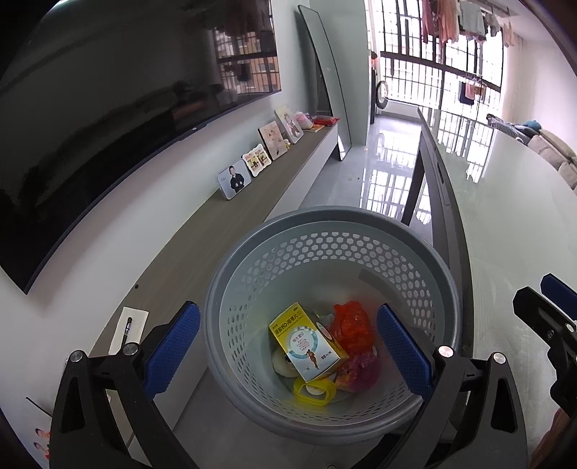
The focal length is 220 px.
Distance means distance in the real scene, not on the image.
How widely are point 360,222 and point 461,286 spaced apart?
149mm

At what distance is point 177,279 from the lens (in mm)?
625

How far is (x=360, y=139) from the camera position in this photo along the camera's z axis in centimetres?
207.5

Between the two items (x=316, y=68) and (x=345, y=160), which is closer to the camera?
(x=316, y=68)

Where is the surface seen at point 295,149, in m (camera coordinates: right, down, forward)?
(0.043, -0.524, 1.193)

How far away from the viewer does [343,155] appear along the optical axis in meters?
1.881

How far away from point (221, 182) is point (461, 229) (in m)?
0.818

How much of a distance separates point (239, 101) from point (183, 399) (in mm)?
1152

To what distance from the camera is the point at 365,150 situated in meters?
2.027

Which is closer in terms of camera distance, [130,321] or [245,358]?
[245,358]

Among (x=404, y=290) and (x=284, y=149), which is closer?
(x=404, y=290)

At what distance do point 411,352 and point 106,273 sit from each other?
76.5 centimetres

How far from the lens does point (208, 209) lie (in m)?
0.856

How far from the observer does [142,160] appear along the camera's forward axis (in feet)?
1.657

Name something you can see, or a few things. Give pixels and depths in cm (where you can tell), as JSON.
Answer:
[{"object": "large TV", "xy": [108, 108]}, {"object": "yellow medicine box", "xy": [305, 341], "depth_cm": 30.2}, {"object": "mirror", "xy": [325, 72]}, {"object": "grey perforated basket", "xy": [252, 260], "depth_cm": 26.9}, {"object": "pink wrapper", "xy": [361, 368], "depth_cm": 31.5}, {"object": "low TV bench", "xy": [231, 224], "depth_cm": 77.9}]

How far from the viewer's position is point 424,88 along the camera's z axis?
2486mm

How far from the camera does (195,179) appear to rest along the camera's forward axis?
31.90 inches

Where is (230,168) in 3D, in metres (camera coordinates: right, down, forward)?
(-0.240, -0.302, 0.862)
